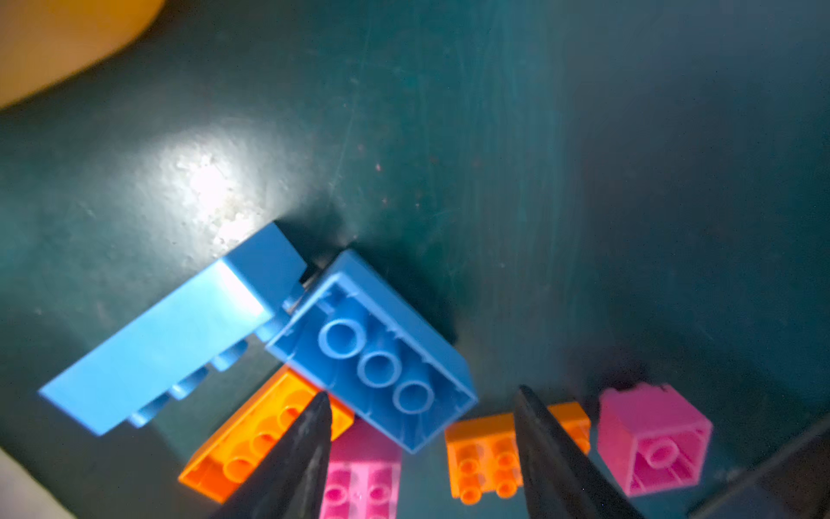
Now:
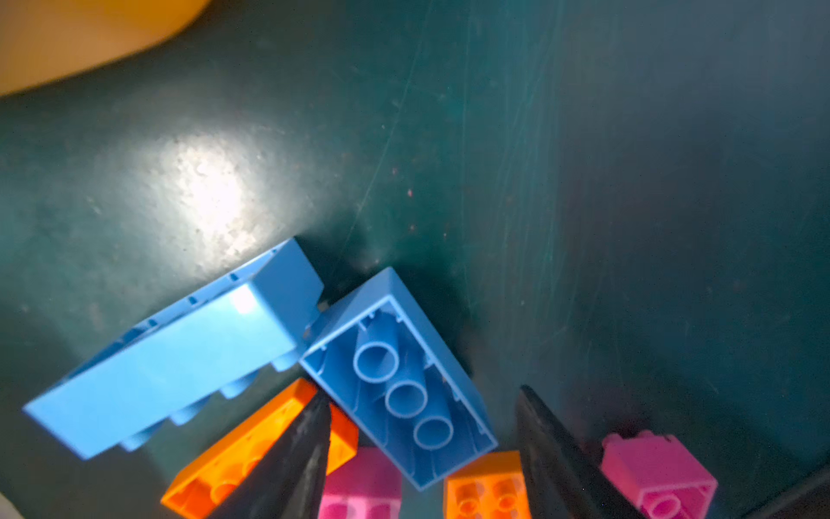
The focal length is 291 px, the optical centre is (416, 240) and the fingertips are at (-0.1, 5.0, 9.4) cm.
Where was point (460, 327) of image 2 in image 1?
[443, 294]
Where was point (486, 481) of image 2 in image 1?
[485, 442]
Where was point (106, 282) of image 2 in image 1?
[107, 280]
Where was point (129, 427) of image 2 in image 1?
[133, 403]
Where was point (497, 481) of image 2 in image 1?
[496, 441]
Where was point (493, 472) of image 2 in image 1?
[490, 433]
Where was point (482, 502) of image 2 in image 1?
[483, 463]
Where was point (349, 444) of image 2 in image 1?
[347, 413]
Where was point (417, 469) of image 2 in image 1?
[407, 434]
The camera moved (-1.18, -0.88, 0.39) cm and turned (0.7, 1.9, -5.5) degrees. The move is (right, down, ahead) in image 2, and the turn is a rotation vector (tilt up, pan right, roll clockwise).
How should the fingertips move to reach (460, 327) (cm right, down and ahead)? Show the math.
Match in image 1: (443, 294)
Lens distortion: small
Without the rotation = (443, 294) rotated by (-0.7, -1.9, 5.5) degrees = (428, 299)
Shift in x = 428 - 460 = -32 px
Pixels from centre = 428 - 416 = 12 px
Depth = (focal length × move right - pixels from centre × move ahead) / shift = (291 × (-1.18) - 12 × 0.39) / (-32) = (-343.38 - 4.68) / (-32) = -348.06 / (-32) = 10.9 cm
Right of the camera ≈ 1.6 cm
Down from the camera ≈ 3.1 cm
From the fingertips = (right, down, depth) - fingertips = (1.6, 3.1, 10.9) - (-0.1, 5.0, 9.4) = (1.7, -1.9, 1.5) cm
Is that point where the fingertips would close? no
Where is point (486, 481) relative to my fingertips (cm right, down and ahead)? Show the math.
Match in image 1: (485, 442)
Lens distortion: small
Without the rotation = (485, 442) rotated by (-0.7, -1.9, 5.5) degrees = (456, 451)
Shift in x = 456 - 486 = -30 px
Pixels from centre = 456 - 416 = 40 px
Depth = (focal length × move right - pixels from centre × move ahead) / shift = (291 × (-1.18) - 40 × 0.39) / (-30) = (-343.38 - 15.6) / (-30) = -358.98 / (-30) = 12.0 cm
Right of the camera ≈ 2.9 cm
Down from the camera ≈ 9.3 cm
From the fingertips = (right, down, depth) - fingertips = (2.9, 9.3, 12.0) - (-0.1, 5.0, 9.4) = (3.0, 4.3, 2.6) cm
Is that point where the fingertips would close? no
